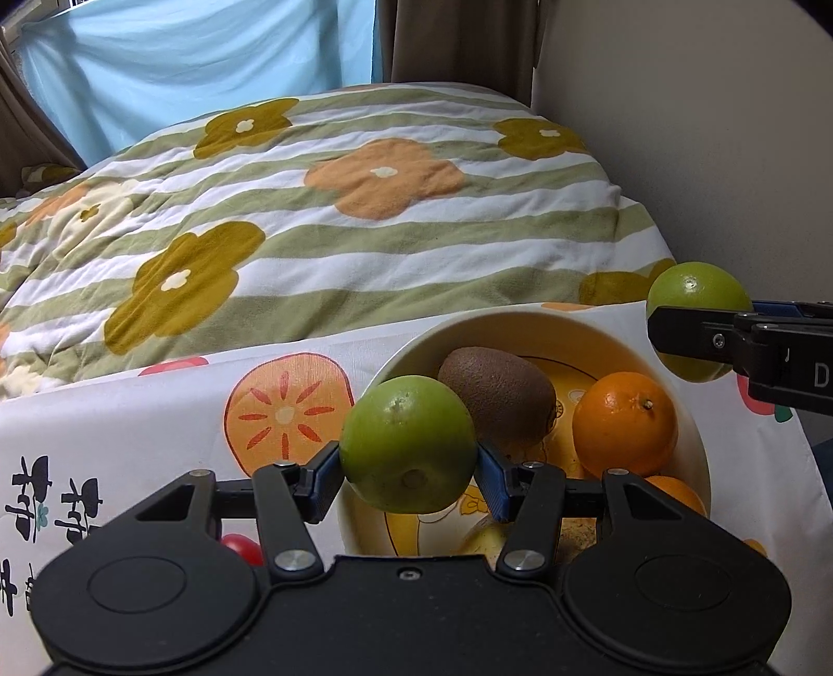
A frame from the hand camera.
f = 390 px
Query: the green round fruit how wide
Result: 4.6 cm
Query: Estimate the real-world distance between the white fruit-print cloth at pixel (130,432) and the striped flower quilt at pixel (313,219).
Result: 46.3 cm
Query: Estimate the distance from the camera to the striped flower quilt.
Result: 58.0 cm
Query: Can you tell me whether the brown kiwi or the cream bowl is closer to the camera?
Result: the brown kiwi
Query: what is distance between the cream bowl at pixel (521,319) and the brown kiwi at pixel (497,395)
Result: 5.7 cm
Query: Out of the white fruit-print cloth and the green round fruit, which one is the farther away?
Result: the white fruit-print cloth
